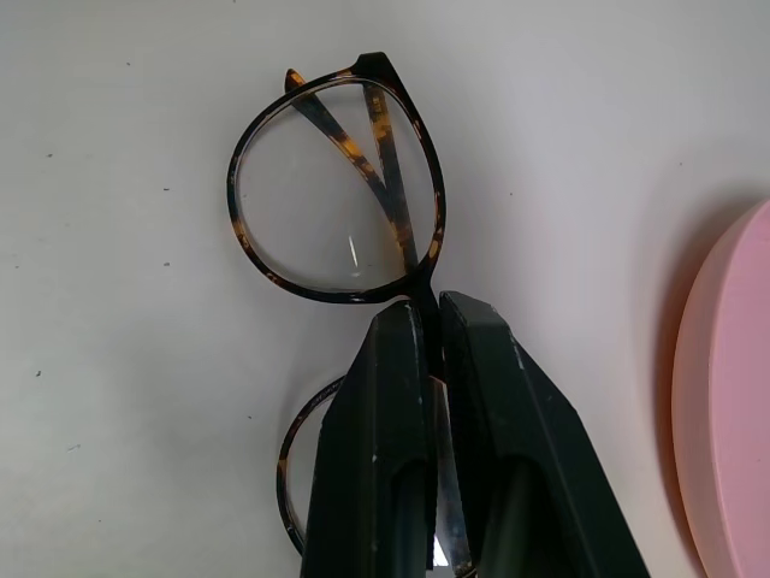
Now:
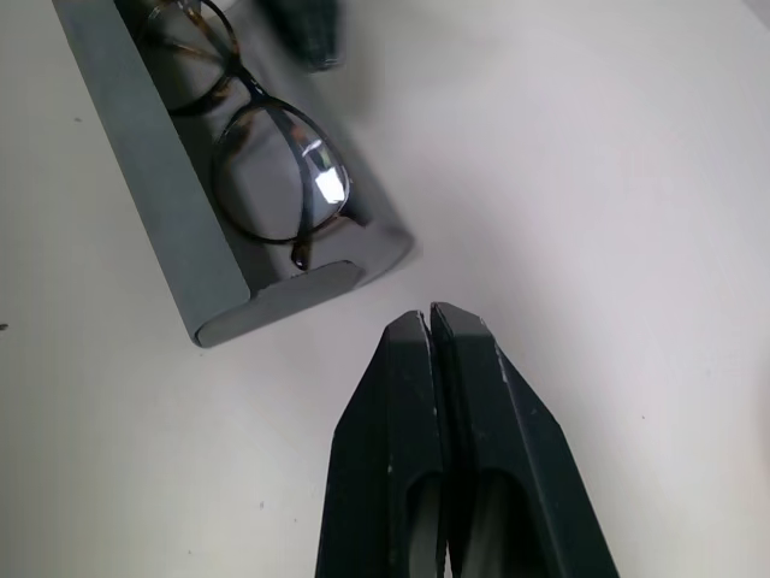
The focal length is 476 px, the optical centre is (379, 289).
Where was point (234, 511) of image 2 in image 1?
out of view
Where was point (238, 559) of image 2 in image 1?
out of view
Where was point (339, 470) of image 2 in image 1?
on the gripper
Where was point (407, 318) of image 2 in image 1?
on the gripper
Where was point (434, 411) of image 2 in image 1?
on the gripper
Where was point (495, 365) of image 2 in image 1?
on the gripper
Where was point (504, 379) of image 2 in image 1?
on the gripper
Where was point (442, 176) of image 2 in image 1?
out of view
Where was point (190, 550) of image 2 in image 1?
out of view
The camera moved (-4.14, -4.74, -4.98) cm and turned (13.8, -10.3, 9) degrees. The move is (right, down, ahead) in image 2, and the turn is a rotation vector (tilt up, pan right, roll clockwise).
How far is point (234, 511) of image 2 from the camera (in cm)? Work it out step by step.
Same point in image 1: out of view, so can't triangulate
Depth by eye ~ 13.7 cm
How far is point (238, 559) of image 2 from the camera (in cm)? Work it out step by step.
Same point in image 1: out of view, so can't triangulate
Depth by eye ~ 13.3 cm
